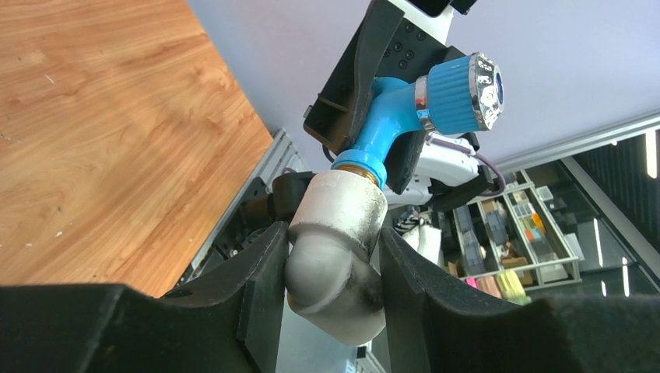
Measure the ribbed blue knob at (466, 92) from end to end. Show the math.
Actual size ≈ 3.4 cm
Edge pixels: (427, 97), (502, 89)
Size in pixels = √((502 - 427)² + (97 - 89)²) = 75 px
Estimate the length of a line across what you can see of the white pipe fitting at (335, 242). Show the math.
Actual size ≈ 6.9 cm
Edge pixels: (334, 337), (337, 170)
Size in pixels = √((337 - 334)² + (337 - 170)²) = 167 px
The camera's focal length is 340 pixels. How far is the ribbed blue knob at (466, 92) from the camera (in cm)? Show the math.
Distance from the camera = focal length × actual size / size in pixels = 340 × 3.4 / 75 = 15.4 cm
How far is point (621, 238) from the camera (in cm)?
376.4
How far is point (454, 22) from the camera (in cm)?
65.6
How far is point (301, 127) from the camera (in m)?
0.839
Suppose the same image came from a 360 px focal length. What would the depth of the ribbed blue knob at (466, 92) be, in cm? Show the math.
Distance from the camera = focal length × actual size / size in pixels = 360 × 3.4 / 75 = 16.3 cm
